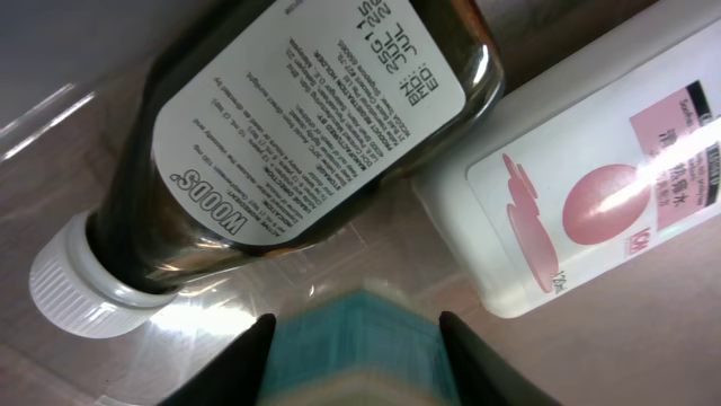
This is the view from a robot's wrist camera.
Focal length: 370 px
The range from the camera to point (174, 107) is 0.07 m.
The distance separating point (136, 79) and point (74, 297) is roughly 0.06 m.
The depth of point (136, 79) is 0.09 m.
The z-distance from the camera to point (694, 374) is 0.19 m.
